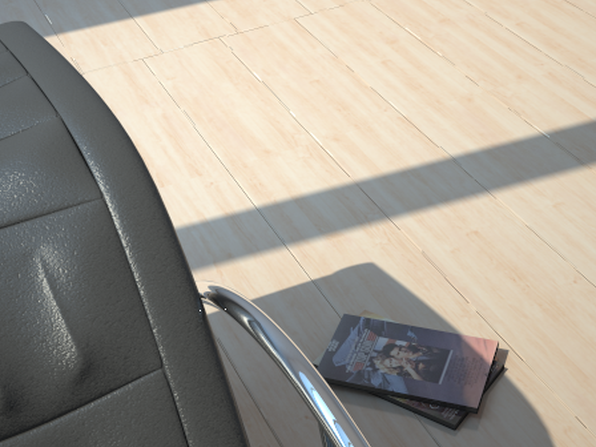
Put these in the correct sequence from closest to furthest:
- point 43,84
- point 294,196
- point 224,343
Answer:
point 43,84 → point 224,343 → point 294,196

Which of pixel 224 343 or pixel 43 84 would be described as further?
pixel 224 343

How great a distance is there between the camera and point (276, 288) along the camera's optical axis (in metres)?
2.55

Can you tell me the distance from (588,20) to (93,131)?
214 centimetres

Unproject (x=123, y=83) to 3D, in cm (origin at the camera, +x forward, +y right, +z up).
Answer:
(337, -51, 41)

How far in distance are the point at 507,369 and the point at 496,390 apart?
2.4 inches

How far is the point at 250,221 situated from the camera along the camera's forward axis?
276 cm

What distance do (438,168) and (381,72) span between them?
52cm

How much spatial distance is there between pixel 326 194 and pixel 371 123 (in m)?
0.35

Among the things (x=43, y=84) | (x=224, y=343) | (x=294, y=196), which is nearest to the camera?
(x=43, y=84)

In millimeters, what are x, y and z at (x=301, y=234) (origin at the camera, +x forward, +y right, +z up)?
(2699, 7, -24)

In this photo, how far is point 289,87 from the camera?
328cm

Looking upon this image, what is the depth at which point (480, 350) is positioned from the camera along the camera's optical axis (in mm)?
2302

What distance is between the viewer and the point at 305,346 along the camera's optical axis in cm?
239

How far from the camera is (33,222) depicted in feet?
5.37

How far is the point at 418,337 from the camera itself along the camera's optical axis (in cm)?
235

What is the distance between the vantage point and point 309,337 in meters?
2.41

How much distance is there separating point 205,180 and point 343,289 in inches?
22.1

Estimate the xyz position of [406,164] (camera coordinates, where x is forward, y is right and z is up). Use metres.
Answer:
(2.91, 0.26, 0.15)

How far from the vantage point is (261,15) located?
145 inches

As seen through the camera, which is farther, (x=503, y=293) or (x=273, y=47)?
(x=273, y=47)

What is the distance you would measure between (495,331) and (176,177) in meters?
0.94

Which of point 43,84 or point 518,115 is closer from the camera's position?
point 43,84
